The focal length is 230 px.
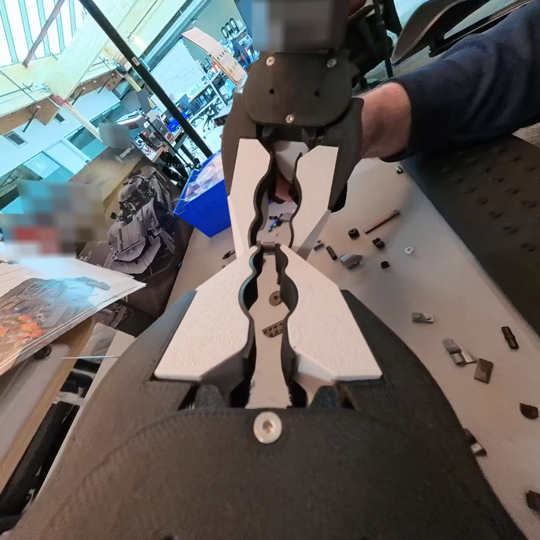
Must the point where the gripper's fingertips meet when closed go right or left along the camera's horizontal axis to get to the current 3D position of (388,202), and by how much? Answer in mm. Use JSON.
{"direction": "right", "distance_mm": 165}

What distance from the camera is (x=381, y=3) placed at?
4.317 feet

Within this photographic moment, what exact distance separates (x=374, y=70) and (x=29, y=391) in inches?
99.89

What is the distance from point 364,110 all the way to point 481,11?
0.40 m

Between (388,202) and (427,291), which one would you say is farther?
(388,202)

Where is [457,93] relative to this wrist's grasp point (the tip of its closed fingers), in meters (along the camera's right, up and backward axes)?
(0.170, 0.144, -0.054)

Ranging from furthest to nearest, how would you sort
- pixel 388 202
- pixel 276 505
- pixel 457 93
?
pixel 388 202 → pixel 457 93 → pixel 276 505

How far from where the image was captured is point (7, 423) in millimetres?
166

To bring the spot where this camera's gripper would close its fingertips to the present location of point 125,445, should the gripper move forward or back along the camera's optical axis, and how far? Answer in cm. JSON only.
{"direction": "back", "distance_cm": 10.5}

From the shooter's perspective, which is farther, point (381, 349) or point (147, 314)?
point (147, 314)

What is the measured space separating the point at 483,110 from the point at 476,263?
144mm

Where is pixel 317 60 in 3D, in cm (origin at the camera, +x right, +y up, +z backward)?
(3.0, 13.3, -14.5)

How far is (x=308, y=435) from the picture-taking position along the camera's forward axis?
48mm

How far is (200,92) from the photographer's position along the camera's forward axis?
15.376ft

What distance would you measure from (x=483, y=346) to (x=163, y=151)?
125.95 inches

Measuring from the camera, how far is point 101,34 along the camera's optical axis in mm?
4624

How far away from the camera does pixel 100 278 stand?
289 mm

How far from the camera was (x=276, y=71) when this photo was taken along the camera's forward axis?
149 millimetres

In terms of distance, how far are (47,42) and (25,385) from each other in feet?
25.27

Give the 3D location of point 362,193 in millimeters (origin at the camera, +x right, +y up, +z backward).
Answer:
(144, 119, -354)

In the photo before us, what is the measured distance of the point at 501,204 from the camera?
0.691ft

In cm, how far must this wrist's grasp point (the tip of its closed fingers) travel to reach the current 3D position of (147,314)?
41.2

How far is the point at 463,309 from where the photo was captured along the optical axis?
19.9 centimetres

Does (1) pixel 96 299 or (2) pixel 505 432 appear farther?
(1) pixel 96 299

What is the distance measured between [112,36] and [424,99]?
1.52 metres

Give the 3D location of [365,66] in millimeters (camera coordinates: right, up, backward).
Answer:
(626, 1333, -1485)

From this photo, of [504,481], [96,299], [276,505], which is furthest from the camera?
[96,299]
